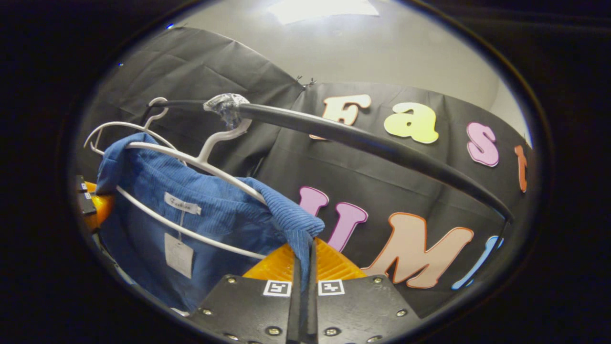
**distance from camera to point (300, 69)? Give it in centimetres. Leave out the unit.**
100.8

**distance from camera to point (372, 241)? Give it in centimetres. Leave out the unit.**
40.4

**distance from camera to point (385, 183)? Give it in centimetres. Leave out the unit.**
45.2

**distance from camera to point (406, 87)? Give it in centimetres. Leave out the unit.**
54.1

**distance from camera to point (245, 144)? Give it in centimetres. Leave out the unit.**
71.3

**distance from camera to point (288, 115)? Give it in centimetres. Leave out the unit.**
10.1

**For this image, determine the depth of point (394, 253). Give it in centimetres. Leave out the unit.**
35.2

